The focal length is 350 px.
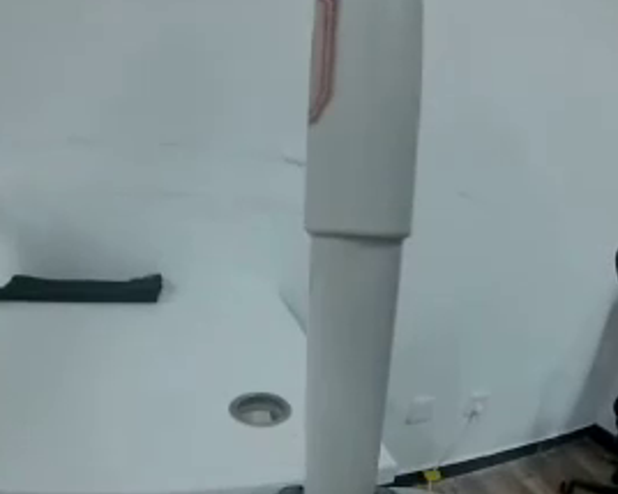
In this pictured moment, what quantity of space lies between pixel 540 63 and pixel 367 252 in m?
1.276

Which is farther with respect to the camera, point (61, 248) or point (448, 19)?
point (448, 19)

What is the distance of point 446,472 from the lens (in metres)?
1.175

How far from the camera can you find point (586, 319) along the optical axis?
3.983ft

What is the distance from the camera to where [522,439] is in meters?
1.259

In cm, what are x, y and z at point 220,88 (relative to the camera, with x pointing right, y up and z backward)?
(-19.3, 34.6, -74.5)

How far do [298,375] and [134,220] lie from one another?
529 mm

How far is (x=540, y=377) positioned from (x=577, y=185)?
30.92 inches

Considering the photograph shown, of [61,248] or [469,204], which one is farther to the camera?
[469,204]

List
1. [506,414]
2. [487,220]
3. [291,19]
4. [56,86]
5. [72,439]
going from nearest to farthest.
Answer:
[72,439]
[56,86]
[291,19]
[487,220]
[506,414]

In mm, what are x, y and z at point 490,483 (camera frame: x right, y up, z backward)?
(769, -983, -1137)

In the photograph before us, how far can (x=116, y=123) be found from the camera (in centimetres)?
70.0

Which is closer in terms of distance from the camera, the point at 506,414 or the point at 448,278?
the point at 448,278

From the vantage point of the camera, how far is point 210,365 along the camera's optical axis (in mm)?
442

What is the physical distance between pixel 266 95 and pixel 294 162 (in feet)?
0.528

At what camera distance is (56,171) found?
67.9 centimetres

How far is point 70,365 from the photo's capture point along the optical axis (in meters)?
0.399

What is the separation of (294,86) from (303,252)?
385mm

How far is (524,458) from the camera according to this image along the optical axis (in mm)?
1280

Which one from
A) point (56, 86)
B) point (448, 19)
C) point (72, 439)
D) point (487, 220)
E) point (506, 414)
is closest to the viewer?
point (72, 439)

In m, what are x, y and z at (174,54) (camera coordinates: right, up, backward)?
(-0.288, 0.418, -0.709)

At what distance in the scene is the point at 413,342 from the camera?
987 mm

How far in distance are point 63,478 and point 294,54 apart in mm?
847
